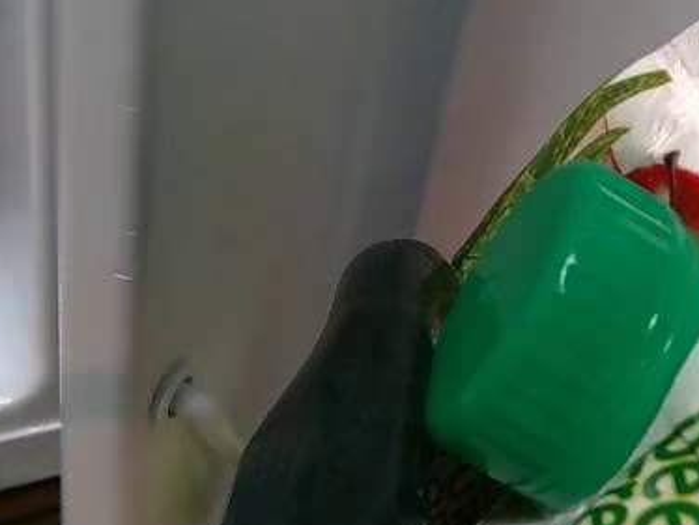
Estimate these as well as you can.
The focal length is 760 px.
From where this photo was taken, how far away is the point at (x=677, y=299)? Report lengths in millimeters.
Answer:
58
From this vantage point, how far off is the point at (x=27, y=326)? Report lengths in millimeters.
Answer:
273
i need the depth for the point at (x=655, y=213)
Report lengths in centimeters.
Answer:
6.0
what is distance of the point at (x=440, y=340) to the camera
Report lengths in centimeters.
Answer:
6.9
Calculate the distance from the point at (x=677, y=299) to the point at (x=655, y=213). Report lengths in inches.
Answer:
0.3
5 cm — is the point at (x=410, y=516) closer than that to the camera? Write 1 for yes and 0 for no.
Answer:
0
